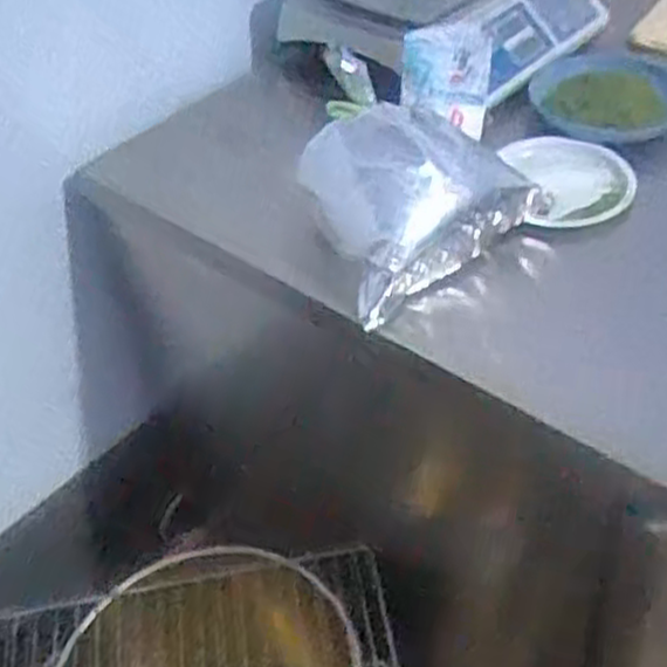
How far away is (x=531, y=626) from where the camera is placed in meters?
1.483

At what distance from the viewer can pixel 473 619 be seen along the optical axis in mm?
1519

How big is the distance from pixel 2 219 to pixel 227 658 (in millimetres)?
696

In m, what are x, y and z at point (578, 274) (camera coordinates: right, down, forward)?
(0.277, -0.067, 1.044)

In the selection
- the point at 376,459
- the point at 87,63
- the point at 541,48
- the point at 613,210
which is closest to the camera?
the point at 613,210

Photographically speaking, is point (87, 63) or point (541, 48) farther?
point (87, 63)

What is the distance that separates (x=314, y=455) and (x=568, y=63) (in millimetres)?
740

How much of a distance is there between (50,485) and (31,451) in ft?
0.199

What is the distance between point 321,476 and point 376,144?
78.5 centimetres

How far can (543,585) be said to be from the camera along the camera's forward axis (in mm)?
1452

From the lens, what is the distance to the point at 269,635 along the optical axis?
49.97 inches

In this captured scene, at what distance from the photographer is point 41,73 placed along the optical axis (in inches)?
53.42

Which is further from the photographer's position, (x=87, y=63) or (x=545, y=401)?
(x=87, y=63)

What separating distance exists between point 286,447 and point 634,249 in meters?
0.727

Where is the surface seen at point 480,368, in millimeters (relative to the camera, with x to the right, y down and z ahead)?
(162, 38, 1029)

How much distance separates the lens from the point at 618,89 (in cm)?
119.2

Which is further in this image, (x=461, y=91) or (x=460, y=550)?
(x=460, y=550)

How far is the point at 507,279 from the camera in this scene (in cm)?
101.1

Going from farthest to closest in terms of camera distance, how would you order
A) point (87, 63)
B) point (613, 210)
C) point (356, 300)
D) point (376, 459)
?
point (376, 459) > point (87, 63) > point (613, 210) > point (356, 300)

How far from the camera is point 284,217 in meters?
0.978

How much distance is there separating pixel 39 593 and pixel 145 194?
30.95 inches

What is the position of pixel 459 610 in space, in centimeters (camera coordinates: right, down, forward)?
(20.4, 44.9, 151.4)

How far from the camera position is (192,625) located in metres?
1.228
